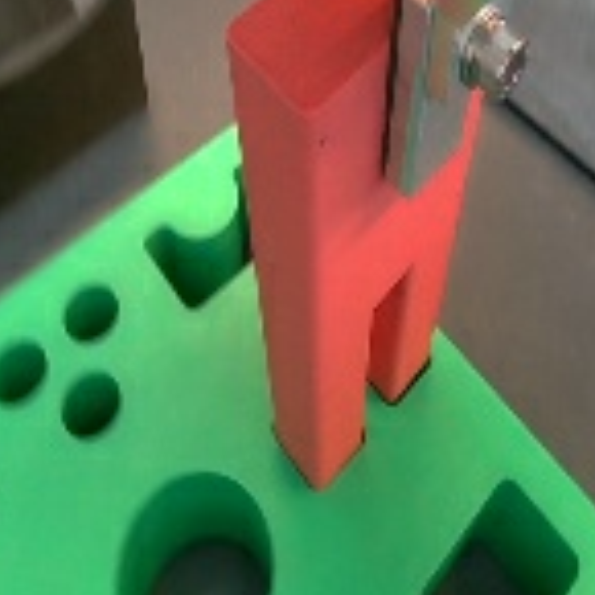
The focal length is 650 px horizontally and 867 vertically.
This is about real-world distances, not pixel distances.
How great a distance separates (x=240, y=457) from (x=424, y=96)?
0.150 meters

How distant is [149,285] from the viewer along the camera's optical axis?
27.4cm

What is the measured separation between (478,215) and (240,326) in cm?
16.3

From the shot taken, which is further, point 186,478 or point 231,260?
point 231,260

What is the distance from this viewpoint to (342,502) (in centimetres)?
23.5

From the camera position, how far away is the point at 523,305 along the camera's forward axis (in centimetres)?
33.4

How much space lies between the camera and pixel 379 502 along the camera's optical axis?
0.235 metres

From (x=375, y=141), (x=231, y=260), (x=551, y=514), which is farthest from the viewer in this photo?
(x=231, y=260)

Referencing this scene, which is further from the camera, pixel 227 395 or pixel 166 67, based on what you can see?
pixel 166 67

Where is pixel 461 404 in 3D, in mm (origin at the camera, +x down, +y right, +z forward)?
(31, 65, 253)

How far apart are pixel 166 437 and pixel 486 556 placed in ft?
0.462

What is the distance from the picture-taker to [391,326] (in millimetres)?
213

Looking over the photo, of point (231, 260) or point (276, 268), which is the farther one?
point (231, 260)

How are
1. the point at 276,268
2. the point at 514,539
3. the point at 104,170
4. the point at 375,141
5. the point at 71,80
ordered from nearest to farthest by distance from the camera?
the point at 375,141 → the point at 276,268 → the point at 514,539 → the point at 71,80 → the point at 104,170

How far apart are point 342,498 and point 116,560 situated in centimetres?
7.9

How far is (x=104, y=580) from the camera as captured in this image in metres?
0.222

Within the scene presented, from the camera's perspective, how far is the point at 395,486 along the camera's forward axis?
9.37 inches

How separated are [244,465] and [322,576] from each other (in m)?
0.041

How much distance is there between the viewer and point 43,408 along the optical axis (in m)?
0.248

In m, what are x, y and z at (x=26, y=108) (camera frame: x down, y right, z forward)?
(-0.073, -0.138, 0.330)

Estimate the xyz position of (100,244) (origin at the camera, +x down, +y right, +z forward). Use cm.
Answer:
(-1.8, -8.5, 28.2)

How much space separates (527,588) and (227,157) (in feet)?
0.636

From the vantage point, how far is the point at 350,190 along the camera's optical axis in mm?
132
